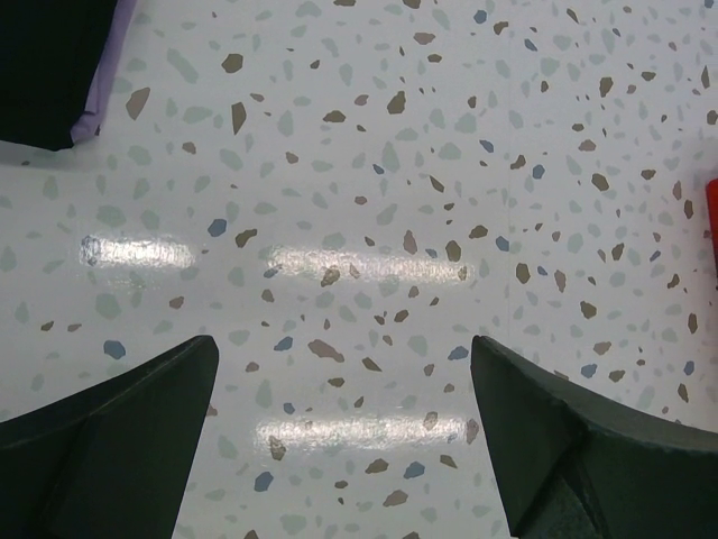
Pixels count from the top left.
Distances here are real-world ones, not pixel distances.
range the point at (27,477) to the point at (564,80): 19.4 inches.
depth of the point at (634,335): 16.6 inches.
the point at (498,426) camera depth: 4.7 inches.
the point at (564,80) camera distance: 16.9 inches.
camera range to the point at (250,230): 13.4 inches.
distance between the point at (553,335) and the point at (250,230): 11.2 inches.
the point at (553,335) distance from lens: 15.8 inches.
point-to-point distance the point at (470,469)–the point at (498,426): 11.2 inches.
